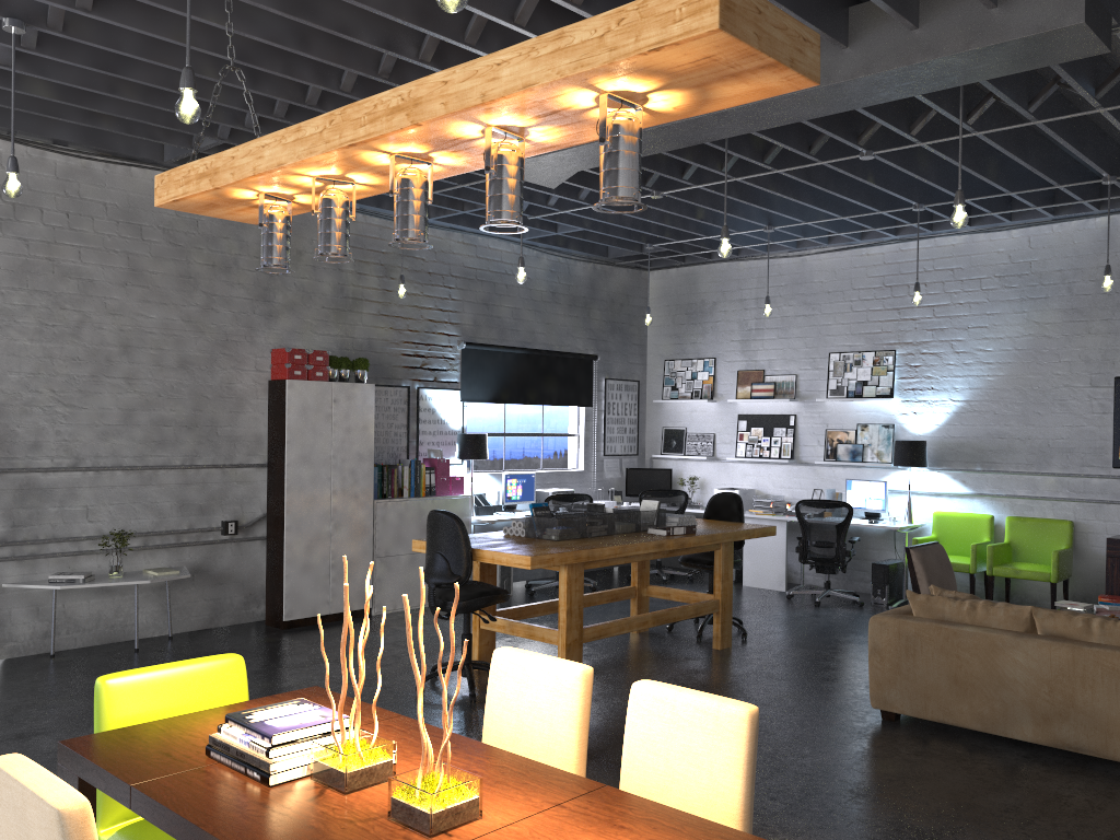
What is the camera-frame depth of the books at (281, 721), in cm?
264.7
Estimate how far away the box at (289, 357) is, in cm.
807.5
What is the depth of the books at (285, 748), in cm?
264.7
